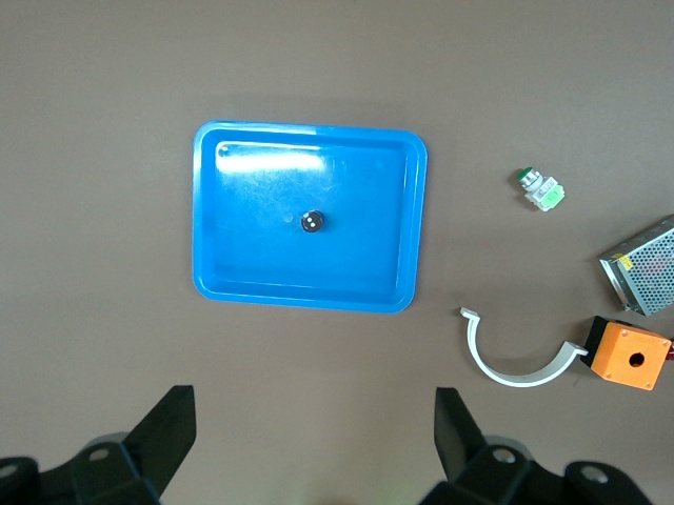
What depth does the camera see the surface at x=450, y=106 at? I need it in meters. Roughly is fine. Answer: I'd estimate 0.58 meters.
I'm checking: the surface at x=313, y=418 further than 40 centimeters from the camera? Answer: yes
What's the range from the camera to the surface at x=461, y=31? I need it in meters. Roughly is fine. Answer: The depth is 0.56 meters.
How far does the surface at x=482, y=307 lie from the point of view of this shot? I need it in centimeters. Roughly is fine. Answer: 63 centimeters, roughly.
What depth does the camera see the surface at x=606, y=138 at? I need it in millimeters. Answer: 579 millimeters, roughly.
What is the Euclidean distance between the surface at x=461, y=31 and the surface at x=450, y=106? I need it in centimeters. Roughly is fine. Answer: approx 10 centimeters
